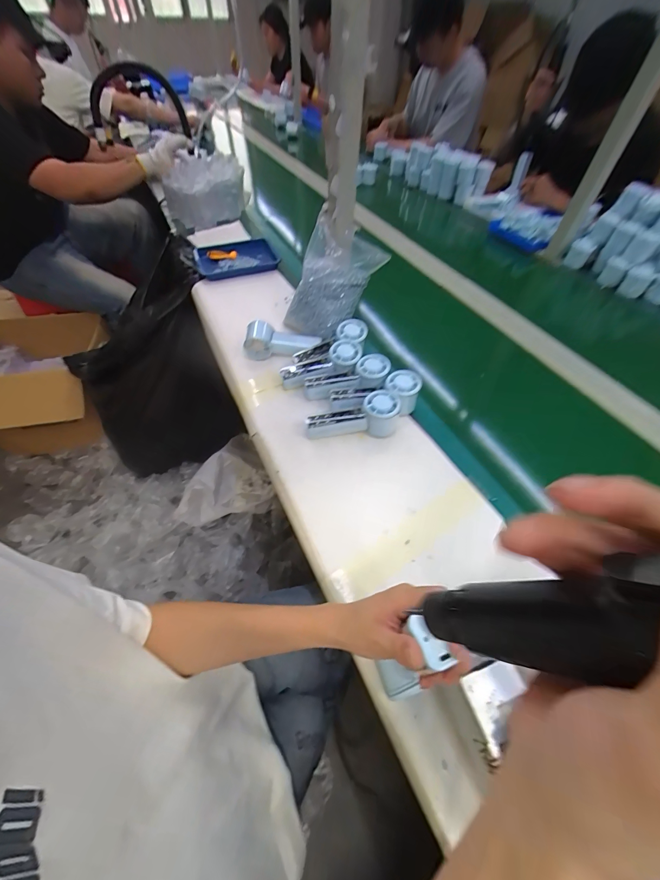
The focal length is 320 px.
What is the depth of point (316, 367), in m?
0.578
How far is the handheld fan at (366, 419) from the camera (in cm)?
54.3
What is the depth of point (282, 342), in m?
0.614
